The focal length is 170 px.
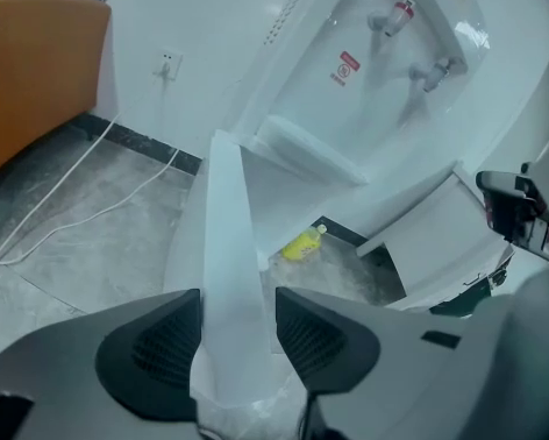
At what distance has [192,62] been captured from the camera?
1.209ft

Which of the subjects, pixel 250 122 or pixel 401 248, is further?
pixel 401 248

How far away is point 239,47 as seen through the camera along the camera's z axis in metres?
0.357

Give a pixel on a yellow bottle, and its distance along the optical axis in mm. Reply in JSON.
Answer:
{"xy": [304, 245], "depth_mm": 686}

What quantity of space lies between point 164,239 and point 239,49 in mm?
612

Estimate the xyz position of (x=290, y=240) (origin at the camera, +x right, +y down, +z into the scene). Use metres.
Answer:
(0.049, 0.063, 0.551)

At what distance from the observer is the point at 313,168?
26.6 cm

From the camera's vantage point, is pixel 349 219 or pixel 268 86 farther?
pixel 349 219

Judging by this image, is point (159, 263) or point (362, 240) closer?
point (159, 263)

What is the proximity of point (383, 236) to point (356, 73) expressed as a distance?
3.543 ft

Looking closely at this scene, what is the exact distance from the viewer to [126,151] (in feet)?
1.744

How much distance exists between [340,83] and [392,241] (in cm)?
108.2

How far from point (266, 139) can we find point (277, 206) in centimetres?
19.7

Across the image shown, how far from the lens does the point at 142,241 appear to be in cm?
42.0

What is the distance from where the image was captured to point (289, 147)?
23.3 centimetres

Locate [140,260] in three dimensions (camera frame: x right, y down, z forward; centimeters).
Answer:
(-35.9, 11.9, 39.0)

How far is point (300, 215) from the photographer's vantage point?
0.449m

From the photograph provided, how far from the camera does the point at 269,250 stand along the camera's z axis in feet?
1.931
